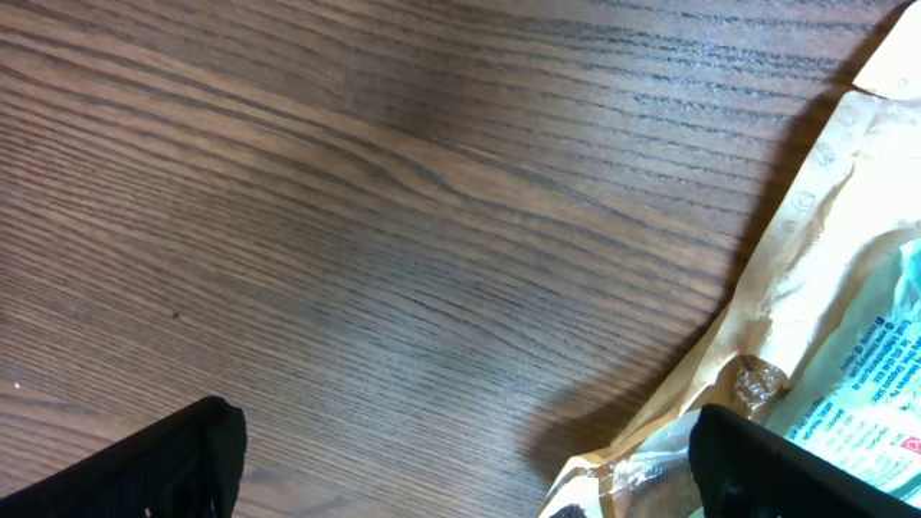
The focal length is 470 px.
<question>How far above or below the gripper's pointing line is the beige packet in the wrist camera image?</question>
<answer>1.1 inches up.</answer>
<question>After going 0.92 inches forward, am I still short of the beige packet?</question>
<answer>Yes.</answer>
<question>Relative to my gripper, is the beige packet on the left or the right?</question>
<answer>Right.</answer>
